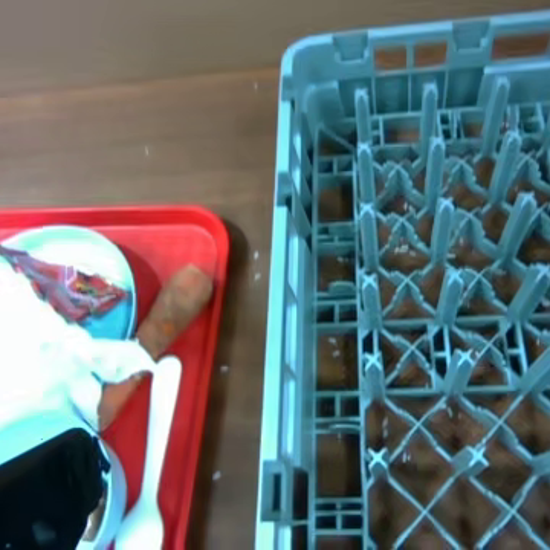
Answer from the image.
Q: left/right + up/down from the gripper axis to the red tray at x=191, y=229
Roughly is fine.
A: You'd move 13 cm to the left and 8 cm down.
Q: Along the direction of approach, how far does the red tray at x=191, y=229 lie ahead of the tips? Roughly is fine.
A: 35 cm along the approach axis.
